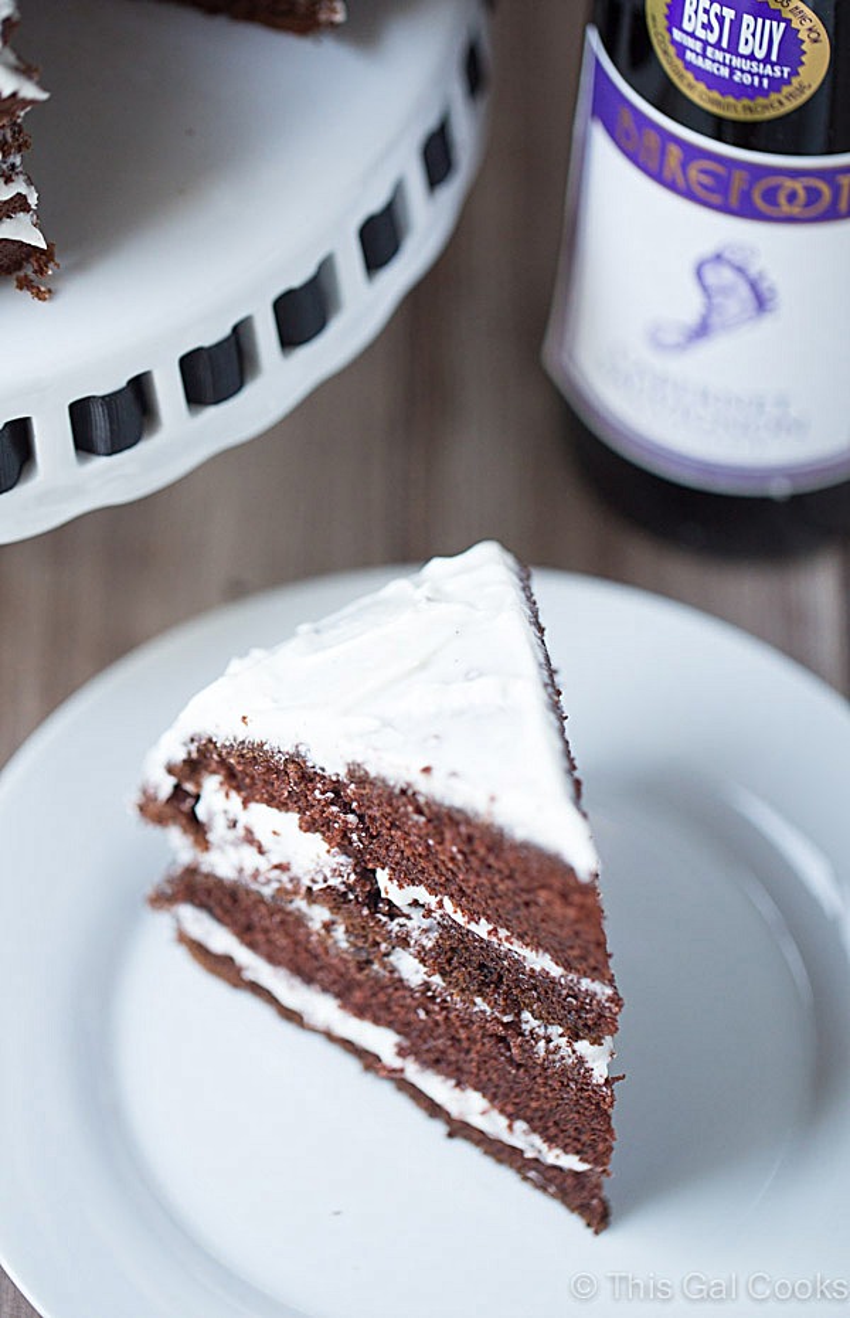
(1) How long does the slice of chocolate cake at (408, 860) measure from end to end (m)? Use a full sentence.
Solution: The estimate for the length of the slice of chocolate cake at (408, 860) is 0.130 metres.
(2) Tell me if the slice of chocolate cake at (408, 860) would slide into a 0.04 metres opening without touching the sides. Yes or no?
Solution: No
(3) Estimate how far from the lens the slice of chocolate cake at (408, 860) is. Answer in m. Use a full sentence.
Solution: The picture puts the slice of chocolate cake at (408, 860) at a depth of 0.499 metres.
